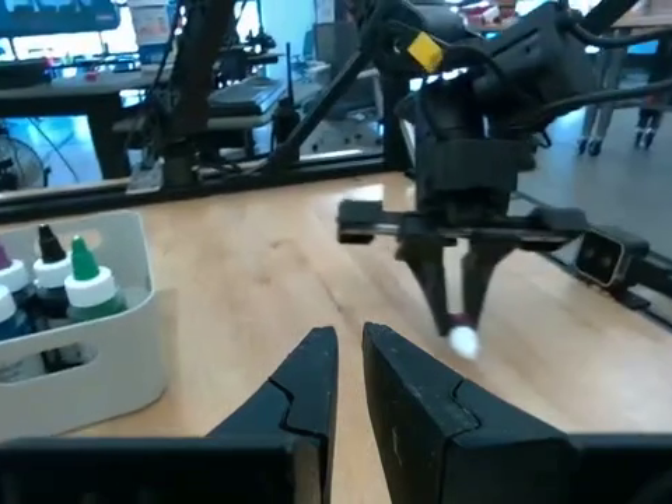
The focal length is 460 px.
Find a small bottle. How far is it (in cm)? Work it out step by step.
Pixel: (93, 291)
Edges: (79, 237), (99, 317)
Span in the image = √((99 - 79)² + (317 - 237)²) = 82 px
Actual span ≈ 4.9 cm
Distance = focal length × actual span / span in the image = 460 × 4.9 / 82 = 27.5 cm
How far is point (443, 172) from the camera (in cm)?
30.5
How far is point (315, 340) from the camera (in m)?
0.095
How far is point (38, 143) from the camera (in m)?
3.251
